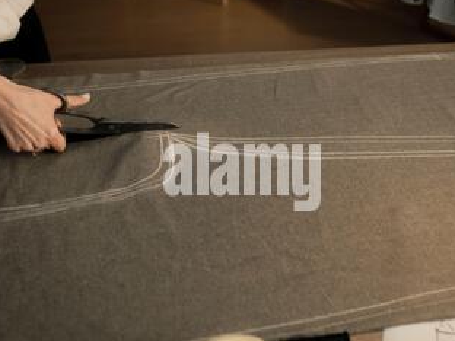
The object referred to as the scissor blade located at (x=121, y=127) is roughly 13.2 cm long.
